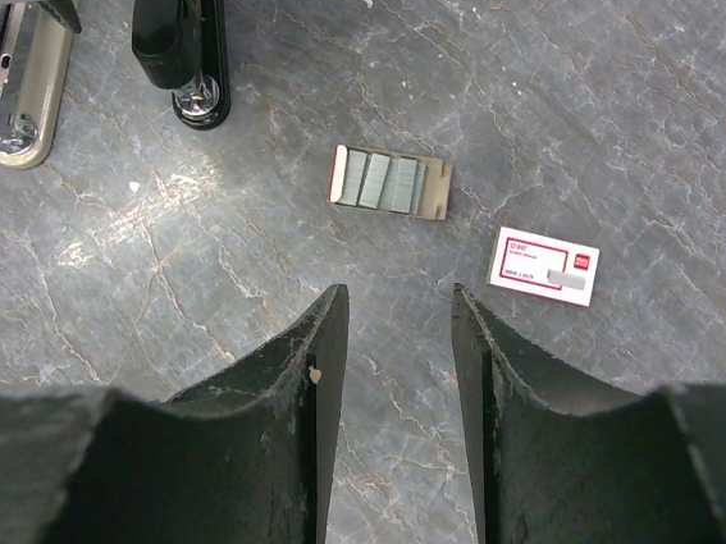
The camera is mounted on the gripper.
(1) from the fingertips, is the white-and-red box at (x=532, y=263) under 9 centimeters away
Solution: no
